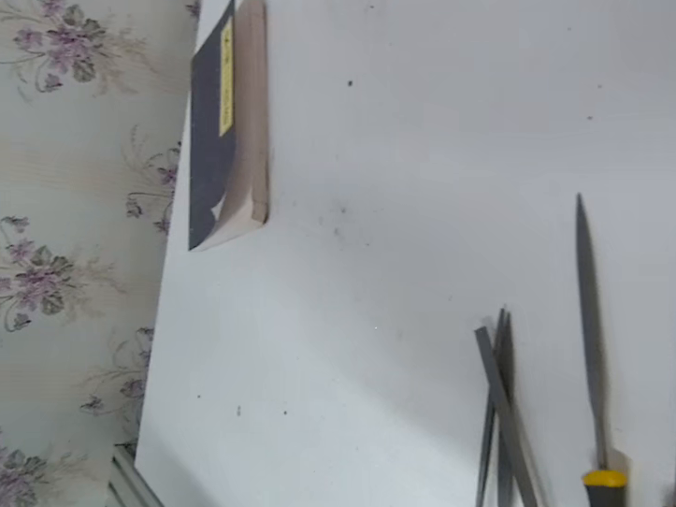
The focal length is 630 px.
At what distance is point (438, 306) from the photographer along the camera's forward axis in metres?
0.357

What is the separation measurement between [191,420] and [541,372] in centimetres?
37.8

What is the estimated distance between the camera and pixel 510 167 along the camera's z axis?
0.327 meters

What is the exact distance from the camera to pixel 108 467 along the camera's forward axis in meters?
0.736

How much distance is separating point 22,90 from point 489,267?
20.26 inches

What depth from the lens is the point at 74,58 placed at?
2.131 feet

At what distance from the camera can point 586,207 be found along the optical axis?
0.955 feet

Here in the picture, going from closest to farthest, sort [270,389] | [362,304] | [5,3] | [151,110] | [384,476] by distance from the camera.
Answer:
1. [384,476]
2. [362,304]
3. [270,389]
4. [5,3]
5. [151,110]

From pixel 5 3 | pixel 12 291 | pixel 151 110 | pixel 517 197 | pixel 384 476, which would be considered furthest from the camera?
pixel 151 110

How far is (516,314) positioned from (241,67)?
0.327 metres

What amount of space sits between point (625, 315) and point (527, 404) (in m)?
0.064

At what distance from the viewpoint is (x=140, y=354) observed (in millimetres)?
736

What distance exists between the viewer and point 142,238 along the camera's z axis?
2.351 feet

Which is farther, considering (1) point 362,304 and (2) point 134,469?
(2) point 134,469

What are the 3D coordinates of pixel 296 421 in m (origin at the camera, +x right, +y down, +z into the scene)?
(-0.029, 0.114, 0.454)

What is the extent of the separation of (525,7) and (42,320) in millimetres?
566

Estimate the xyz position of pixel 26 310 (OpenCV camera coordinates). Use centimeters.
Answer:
(-32.5, 5.6, 66.0)

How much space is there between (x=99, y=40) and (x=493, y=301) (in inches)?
20.50

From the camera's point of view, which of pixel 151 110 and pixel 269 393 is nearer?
pixel 269 393

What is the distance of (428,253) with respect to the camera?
0.366 m

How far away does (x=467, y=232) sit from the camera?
345 mm

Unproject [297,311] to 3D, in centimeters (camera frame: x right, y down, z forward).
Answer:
(-2.9, 4.0, 46.4)

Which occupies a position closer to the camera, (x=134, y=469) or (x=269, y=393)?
(x=269, y=393)
